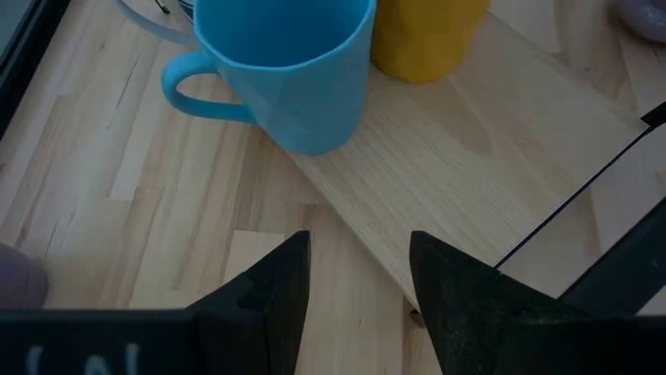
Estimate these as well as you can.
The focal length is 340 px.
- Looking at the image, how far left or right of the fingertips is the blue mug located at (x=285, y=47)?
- left 4.3 cm
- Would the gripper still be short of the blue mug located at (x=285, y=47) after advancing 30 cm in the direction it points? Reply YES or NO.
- NO
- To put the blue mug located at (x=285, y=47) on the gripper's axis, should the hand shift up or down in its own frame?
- up
